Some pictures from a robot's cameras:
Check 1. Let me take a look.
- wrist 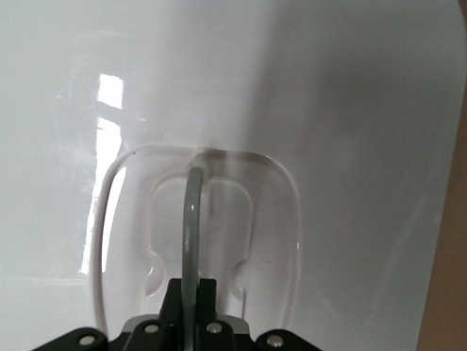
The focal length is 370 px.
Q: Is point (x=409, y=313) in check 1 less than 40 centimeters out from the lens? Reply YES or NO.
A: YES
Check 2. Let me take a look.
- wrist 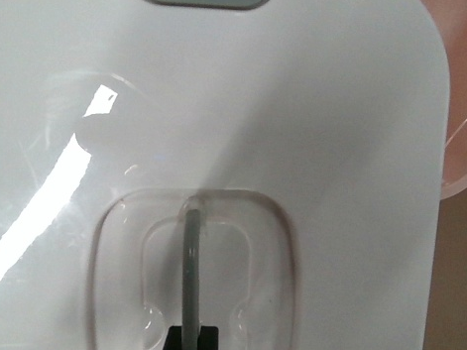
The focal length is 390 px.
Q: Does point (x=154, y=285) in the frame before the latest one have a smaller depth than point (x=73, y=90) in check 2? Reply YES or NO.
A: NO
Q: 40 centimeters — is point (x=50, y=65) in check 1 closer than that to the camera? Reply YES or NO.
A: YES
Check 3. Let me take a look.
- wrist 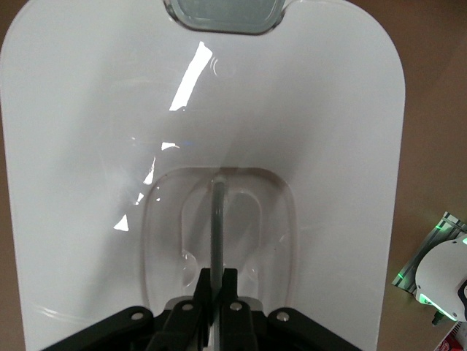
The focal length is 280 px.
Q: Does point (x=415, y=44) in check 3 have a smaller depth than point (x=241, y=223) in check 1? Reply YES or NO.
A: NO
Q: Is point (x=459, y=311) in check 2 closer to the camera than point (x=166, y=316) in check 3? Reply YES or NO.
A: NO
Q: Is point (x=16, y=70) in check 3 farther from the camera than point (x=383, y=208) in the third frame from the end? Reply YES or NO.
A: NO
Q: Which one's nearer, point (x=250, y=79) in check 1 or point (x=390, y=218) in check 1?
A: point (x=250, y=79) in check 1
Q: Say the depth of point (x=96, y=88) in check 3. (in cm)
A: 16
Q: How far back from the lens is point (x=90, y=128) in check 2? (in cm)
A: 16
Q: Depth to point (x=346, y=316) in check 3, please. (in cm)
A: 20
